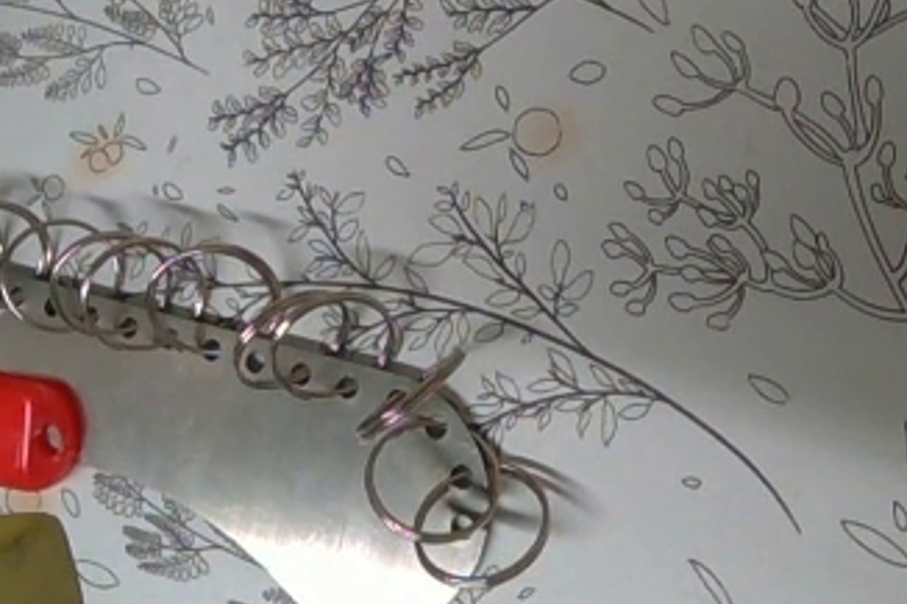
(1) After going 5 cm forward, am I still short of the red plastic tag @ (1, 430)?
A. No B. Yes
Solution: B
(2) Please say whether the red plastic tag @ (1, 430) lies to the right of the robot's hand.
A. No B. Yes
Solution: A
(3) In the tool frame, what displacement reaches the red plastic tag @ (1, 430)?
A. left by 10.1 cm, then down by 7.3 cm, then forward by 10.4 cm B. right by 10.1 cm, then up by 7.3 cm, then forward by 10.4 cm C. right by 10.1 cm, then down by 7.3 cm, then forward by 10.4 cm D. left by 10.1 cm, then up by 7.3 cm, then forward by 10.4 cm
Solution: A
